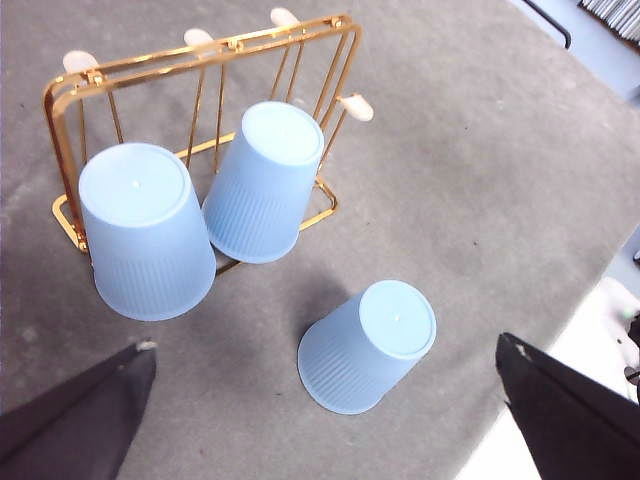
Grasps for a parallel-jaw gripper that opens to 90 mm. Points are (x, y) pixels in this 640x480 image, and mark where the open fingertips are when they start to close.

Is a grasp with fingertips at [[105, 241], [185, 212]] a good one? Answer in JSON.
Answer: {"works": false, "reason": "too_narrow"}

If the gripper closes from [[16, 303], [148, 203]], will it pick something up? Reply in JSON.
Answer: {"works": false, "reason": "finger_hits_object"}

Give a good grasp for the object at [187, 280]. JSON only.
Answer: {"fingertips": [[60, 224], [218, 224]]}

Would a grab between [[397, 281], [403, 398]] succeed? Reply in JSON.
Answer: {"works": true}

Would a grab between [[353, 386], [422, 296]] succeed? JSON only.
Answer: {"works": true}

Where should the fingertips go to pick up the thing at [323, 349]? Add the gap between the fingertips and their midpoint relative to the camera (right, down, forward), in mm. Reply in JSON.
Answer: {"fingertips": [[337, 290], [416, 386]], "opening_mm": 81, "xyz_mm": [32, 65, 303]}

